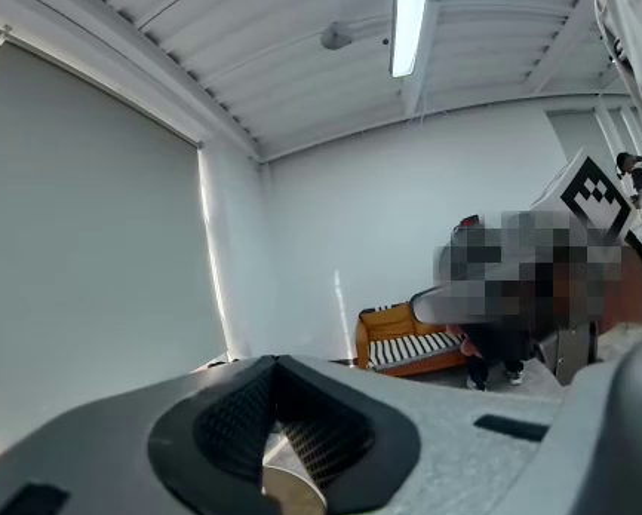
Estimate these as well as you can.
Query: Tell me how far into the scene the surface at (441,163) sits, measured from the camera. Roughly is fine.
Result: 8 feet
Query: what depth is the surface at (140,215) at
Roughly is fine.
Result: 4 feet
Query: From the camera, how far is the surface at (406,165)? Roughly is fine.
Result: 8 feet
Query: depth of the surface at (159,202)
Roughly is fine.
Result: 4 feet
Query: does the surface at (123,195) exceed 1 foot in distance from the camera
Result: yes
